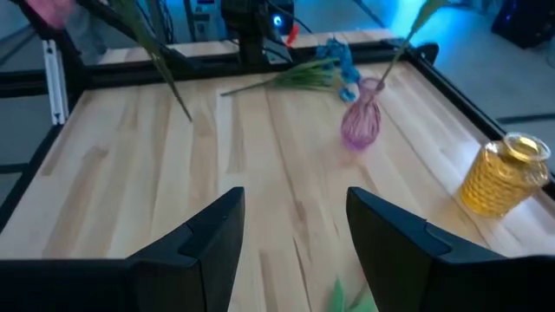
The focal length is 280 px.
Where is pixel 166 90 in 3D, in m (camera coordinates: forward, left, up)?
(0.582, 0.226, 0.129)

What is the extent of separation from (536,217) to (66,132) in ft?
2.386

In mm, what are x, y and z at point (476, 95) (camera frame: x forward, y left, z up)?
(2026, -1456, 415)

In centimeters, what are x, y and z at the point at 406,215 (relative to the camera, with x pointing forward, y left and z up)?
(8.0, -3.7, -1.8)

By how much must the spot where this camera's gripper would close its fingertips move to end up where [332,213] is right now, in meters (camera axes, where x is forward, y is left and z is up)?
(0.260, -0.063, -0.061)

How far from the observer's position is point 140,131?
491 mm

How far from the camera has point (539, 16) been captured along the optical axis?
7.763ft

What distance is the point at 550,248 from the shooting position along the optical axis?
0.330 meters

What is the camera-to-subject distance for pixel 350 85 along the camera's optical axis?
57.0cm

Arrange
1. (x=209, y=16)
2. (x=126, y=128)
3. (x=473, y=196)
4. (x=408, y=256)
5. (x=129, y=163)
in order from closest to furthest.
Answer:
(x=408, y=256) < (x=473, y=196) < (x=129, y=163) < (x=126, y=128) < (x=209, y=16)

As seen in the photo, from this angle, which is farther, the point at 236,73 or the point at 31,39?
the point at 31,39

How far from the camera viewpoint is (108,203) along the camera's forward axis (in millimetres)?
384

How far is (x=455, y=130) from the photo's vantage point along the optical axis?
483mm

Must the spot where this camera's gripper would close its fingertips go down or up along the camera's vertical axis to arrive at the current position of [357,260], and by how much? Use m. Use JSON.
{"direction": "down", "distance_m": 0.106}

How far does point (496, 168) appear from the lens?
32.3 centimetres

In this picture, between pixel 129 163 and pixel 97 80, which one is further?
pixel 97 80

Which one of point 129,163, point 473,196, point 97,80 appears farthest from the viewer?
point 97,80

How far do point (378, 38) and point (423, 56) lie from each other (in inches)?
5.57

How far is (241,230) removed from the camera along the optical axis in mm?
97

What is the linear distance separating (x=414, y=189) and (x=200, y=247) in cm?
39.7

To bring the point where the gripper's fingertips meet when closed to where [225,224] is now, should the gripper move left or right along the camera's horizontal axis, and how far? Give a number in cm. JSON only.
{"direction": "left", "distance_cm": 2.4}

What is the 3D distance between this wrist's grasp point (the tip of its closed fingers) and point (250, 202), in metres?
0.282

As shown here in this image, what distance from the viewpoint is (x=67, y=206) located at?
38.0 centimetres

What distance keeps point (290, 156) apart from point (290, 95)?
0.549 feet

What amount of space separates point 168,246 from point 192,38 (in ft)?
9.355

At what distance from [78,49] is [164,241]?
2.126 ft

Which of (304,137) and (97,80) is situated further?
(97,80)
